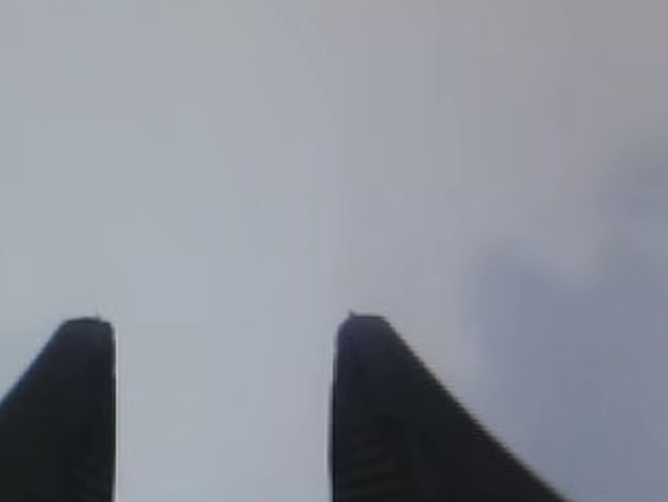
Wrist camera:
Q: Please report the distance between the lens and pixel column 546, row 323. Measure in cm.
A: 32.5 cm
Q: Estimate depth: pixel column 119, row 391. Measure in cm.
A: 31.3 cm
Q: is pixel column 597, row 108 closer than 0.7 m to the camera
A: Yes
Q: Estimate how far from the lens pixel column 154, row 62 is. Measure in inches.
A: 13.5 in
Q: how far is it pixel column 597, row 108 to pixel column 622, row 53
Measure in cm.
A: 2.2 cm
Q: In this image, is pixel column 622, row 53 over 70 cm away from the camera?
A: No
